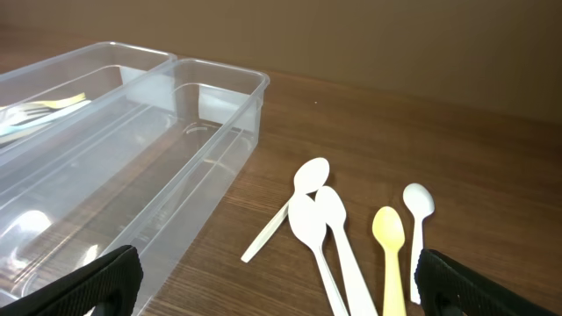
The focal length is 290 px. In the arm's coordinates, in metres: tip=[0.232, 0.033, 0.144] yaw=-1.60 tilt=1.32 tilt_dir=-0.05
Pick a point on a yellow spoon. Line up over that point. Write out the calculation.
Yellow spoon: at (387, 223)
Going straight down, the gripper lands: below the image
Offset right in the image ≈ 0.128 m
Offset up in the image ≈ 0.139 m
Image right, in the arm's axes = (cos(yaw), sin(yaw)) = (cos(-1.60), sin(-1.60)) = (-0.029, -1.000)
Image up, in the arm's axes = (-sin(yaw), cos(yaw)) = (1.000, -0.029)
Move = offset right × image right + offset up × image up = 0.128 × (-0.029, -1.000) + 0.139 × (1.000, -0.029) = (0.135, -0.132) m
Target = tip + move = (0.232, 0.033) + (0.135, -0.132) = (0.367, -0.099) m
Distance to move = √(0.135² + (-0.132)²) = 0.189 m
Already lined up (within 0.02 m)? 0.189 ≥ 0.02, so no
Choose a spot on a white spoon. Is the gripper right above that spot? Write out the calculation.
White spoon: at (311, 176)
Going straight down, the gripper lands: below the image
Offset right in the image ≈ 0.052 m
Offset up in the image ≈ 0.204 m
Image right, in the arm's axes = (cos(yaw), sin(yaw)) = (cos(-1.60), sin(-1.60)) = (-0.029, -1.000)
Image up, in the arm's axes = (-sin(yaw), cos(yaw)) = (1.000, -0.029)
Move = offset right × image right + offset up × image up = 0.052 × (-0.029, -1.000) + 0.204 × (1.000, -0.029) = (0.202, -0.058) m
Target = tip + move = (0.232, 0.033) + (0.202, -0.058) = (0.434, -0.025) m
Distance to move = √(0.202² + (-0.058)²) = 0.210 m
Lined up (within 0.02 m)? 0.210 ≥ 0.02, so no
